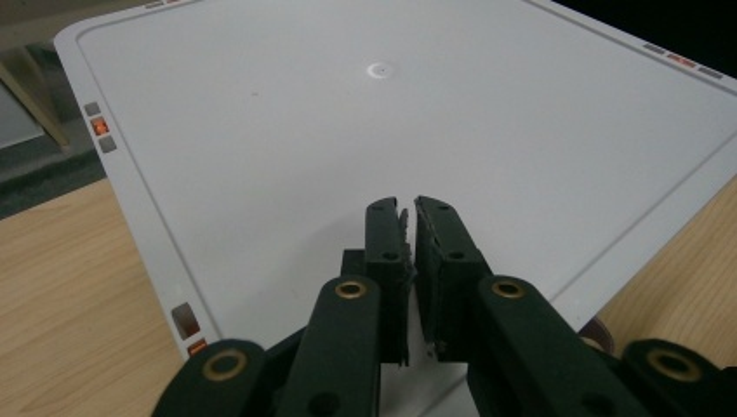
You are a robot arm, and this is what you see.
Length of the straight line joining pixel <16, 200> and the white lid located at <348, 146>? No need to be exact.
~140 cm
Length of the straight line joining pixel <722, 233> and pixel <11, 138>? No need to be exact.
~167 cm
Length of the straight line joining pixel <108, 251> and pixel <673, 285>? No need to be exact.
~46 cm
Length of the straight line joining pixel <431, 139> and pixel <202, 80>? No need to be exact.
~11 cm
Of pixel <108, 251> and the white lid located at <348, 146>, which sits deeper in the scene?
pixel <108, 251>
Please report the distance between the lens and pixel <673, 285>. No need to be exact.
~30 cm
